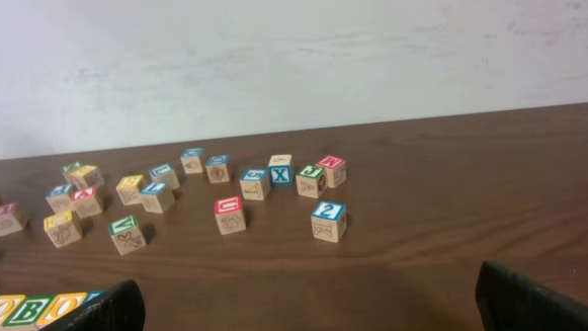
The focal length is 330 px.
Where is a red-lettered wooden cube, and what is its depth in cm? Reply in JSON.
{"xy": [6, 221], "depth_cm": 43.0}
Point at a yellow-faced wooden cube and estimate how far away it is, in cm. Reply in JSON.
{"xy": [133, 182], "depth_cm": 45.9}
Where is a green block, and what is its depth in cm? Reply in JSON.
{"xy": [121, 226], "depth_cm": 37.2}
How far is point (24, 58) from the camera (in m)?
0.57
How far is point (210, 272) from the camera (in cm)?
33.6
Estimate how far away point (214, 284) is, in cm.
32.2
